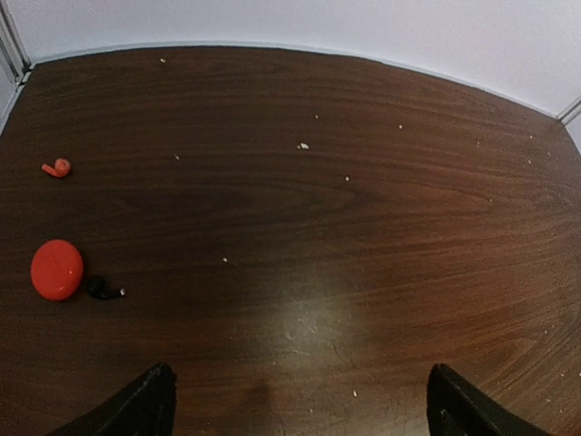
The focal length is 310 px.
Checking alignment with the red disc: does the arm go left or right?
left
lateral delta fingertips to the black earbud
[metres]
0.160 left
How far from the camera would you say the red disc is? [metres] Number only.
0.190
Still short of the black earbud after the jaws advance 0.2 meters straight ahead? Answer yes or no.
no
